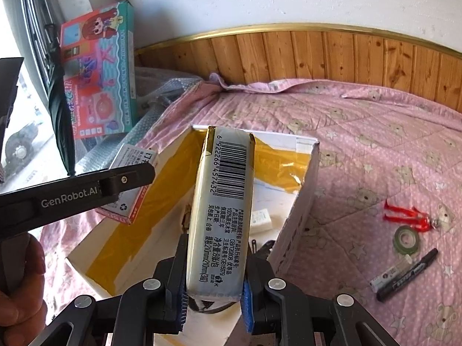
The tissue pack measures 0.02 metres across.
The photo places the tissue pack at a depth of 0.09 metres.
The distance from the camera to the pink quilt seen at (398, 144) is 0.39 metres.
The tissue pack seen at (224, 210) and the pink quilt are 0.53 metres apart.
